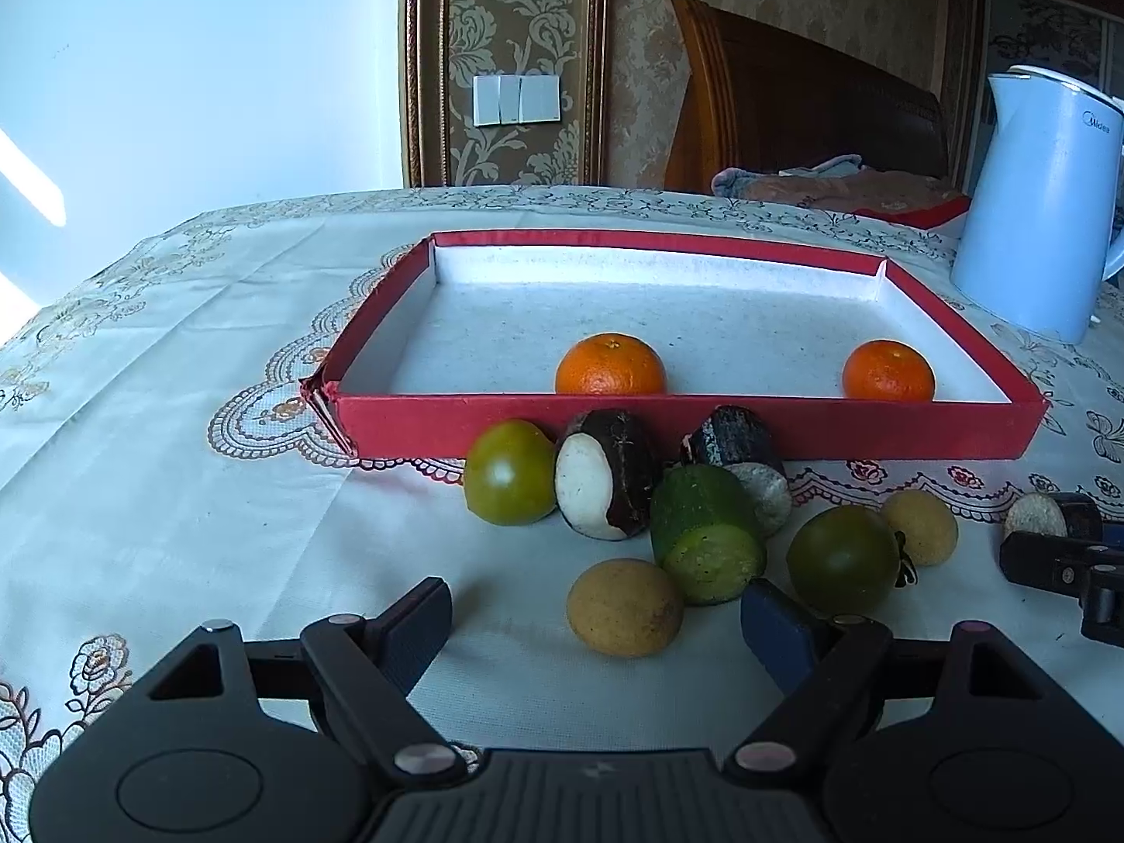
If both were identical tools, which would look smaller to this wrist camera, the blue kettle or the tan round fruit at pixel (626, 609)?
the blue kettle
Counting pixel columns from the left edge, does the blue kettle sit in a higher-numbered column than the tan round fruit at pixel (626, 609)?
yes
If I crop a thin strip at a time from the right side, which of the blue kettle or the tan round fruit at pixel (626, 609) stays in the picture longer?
the tan round fruit
